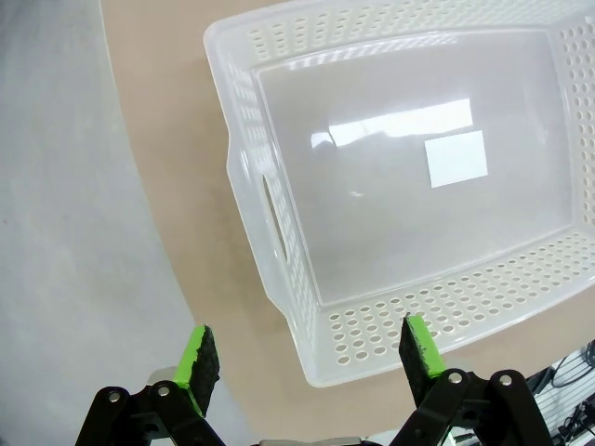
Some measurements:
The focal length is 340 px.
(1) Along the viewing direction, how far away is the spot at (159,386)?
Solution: The spot at (159,386) sits about 9.0cm away.
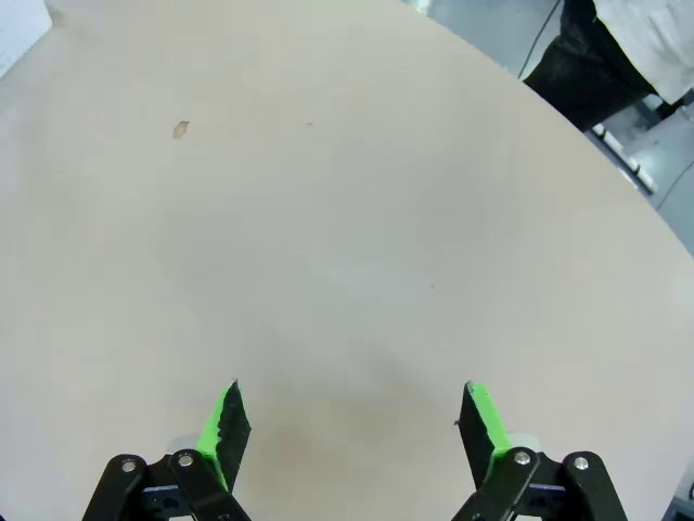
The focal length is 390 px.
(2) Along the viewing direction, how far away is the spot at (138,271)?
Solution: The spot at (138,271) sits about 24.1cm away.
